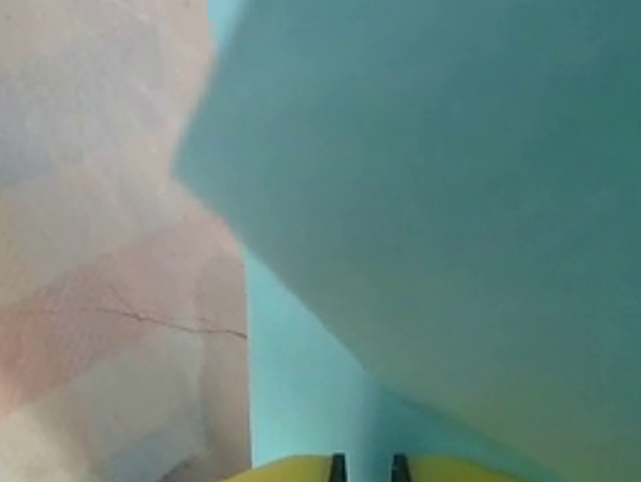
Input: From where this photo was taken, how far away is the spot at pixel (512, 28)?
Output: The spot at pixel (512, 28) sits about 6.2 cm away.
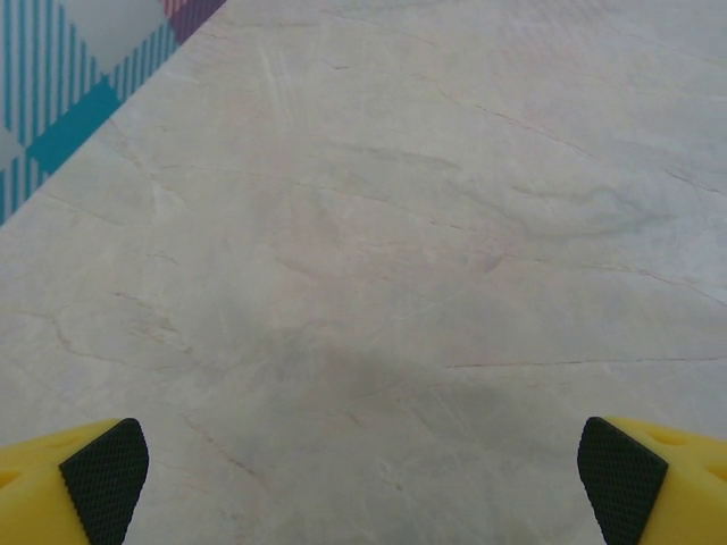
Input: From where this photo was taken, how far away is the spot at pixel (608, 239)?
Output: The spot at pixel (608, 239) sits about 19.4 cm away.
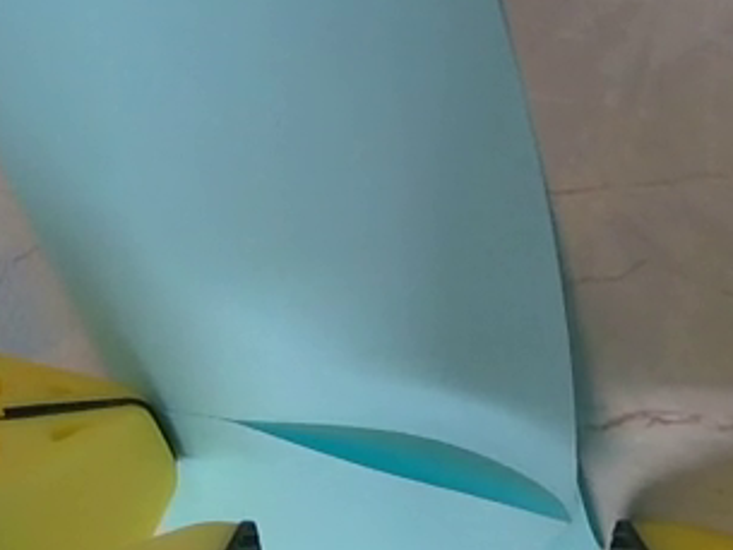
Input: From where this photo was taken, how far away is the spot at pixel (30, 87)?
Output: The spot at pixel (30, 87) sits about 13.3 cm away.
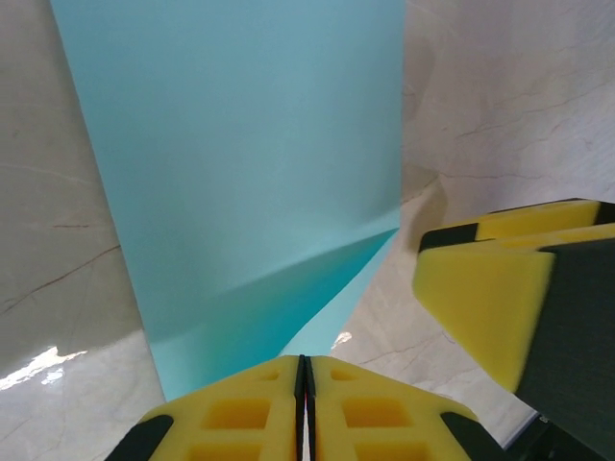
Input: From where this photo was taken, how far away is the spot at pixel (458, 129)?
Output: The spot at pixel (458, 129) sits about 15.3 cm away.
